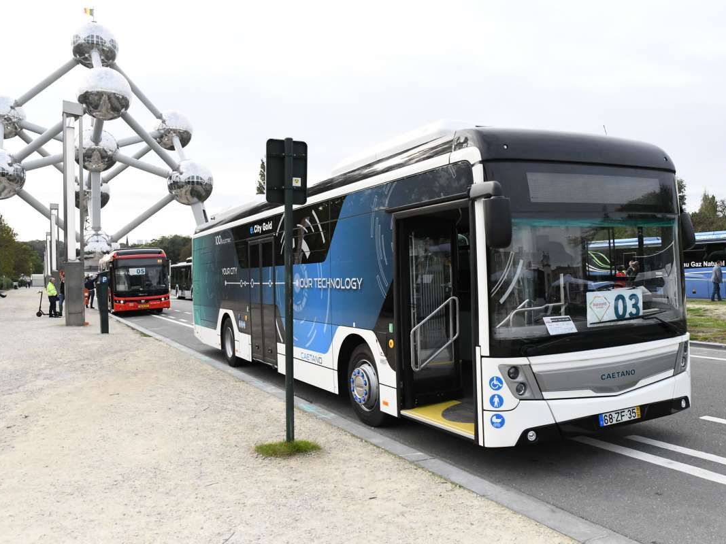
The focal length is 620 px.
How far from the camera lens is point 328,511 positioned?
14.1 feet

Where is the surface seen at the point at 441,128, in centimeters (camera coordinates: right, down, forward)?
(73, -133, 568)

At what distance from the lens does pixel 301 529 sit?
401 cm

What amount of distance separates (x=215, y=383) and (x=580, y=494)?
622cm

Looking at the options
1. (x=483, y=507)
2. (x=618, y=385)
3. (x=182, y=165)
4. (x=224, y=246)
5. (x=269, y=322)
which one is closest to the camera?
(x=483, y=507)

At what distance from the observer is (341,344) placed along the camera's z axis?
720 centimetres

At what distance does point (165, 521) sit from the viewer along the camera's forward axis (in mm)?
4239

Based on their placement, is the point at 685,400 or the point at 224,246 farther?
the point at 224,246

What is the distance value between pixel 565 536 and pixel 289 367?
294cm

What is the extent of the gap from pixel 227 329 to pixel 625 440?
778cm

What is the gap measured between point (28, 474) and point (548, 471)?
4474mm

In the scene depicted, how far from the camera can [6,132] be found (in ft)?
128

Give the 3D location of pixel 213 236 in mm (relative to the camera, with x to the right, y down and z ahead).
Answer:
(-2962, -697, 12323)

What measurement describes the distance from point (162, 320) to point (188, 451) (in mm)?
19981

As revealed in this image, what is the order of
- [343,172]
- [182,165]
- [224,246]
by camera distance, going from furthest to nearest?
[182,165] > [224,246] > [343,172]

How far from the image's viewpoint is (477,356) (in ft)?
16.1

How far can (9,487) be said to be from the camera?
5.04 meters

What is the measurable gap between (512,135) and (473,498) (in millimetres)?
2871

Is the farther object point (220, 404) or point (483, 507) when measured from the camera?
point (220, 404)

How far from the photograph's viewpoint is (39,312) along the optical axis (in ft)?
85.6

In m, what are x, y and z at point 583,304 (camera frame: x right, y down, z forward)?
(1.83, 0.27, 5.05)

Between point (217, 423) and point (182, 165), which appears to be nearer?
point (217, 423)

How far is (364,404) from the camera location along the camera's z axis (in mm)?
6733
